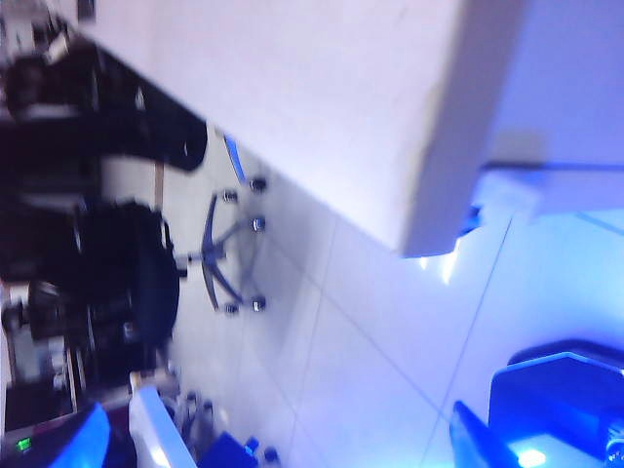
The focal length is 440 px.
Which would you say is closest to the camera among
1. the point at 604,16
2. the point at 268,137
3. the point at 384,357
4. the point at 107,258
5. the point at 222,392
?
the point at 604,16

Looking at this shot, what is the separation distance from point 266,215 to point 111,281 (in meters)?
0.67

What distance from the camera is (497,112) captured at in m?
0.13

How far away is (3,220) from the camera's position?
63.99 inches

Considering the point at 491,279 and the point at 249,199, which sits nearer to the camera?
the point at 491,279

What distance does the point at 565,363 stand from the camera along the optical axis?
0.70 meters

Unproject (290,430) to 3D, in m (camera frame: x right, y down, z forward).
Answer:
(-0.105, 0.758, 1.703)

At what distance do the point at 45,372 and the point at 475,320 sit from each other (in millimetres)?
3520

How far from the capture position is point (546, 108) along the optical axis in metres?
0.15

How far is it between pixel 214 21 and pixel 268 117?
0.333 feet

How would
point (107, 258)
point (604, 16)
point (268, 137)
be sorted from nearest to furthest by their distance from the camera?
1. point (604, 16)
2. point (268, 137)
3. point (107, 258)

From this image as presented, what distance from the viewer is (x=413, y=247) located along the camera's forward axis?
13.8 cm

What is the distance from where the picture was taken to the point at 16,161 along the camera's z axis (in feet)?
4.26

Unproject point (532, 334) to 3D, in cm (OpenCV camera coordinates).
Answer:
(38.6, 18.3, 79.8)

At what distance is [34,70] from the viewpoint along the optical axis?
6.575ft

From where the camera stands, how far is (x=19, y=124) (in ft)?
4.25

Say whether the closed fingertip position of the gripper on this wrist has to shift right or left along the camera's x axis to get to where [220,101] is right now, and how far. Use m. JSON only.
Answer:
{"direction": "left", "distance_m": 0.048}

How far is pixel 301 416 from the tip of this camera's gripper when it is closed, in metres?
1.64

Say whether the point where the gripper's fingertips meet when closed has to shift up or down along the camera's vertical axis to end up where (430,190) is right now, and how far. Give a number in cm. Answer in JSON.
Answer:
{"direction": "up", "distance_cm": 5.0}

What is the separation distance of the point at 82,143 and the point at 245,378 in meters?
1.24

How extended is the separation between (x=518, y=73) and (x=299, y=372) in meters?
1.56

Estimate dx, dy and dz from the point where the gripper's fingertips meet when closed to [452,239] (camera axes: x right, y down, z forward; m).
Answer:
(0.053, -0.035, 0.049)

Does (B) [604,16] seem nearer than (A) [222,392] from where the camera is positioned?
Yes

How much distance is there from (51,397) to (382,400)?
307.5 centimetres

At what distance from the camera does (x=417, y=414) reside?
1077mm

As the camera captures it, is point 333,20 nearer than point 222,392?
Yes

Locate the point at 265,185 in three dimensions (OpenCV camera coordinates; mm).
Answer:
(-201, -181, 1714)
